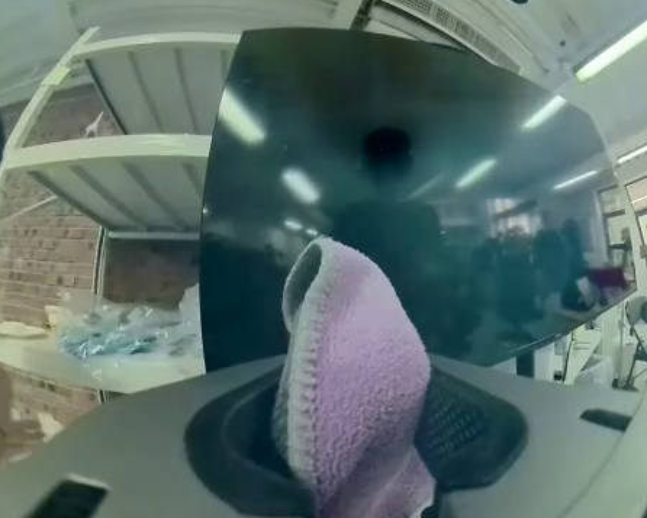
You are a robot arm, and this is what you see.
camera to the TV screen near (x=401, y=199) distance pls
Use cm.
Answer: 30
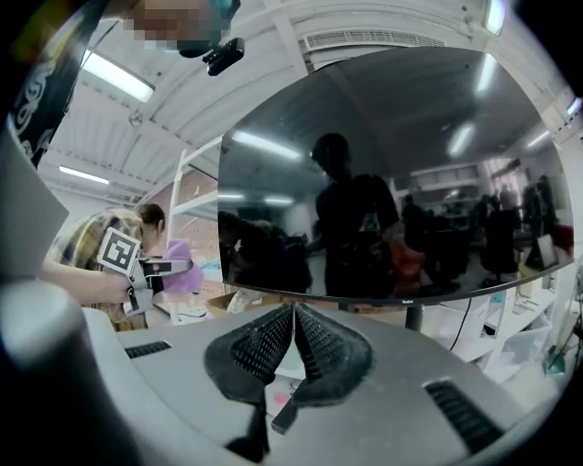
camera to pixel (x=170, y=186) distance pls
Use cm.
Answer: 214
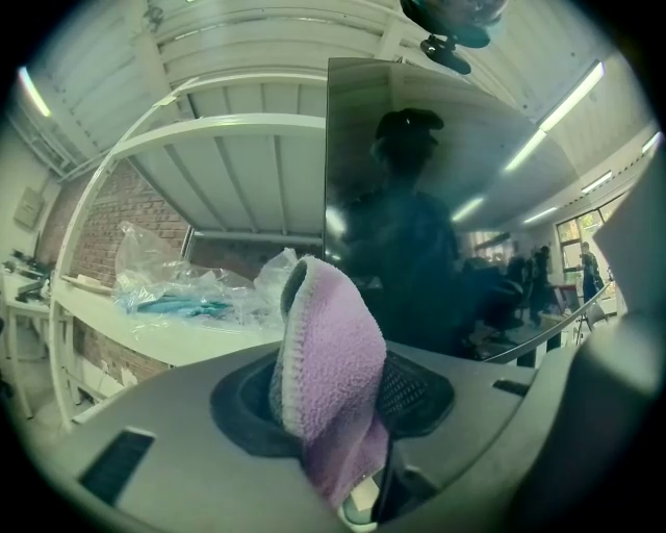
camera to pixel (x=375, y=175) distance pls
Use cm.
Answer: 14
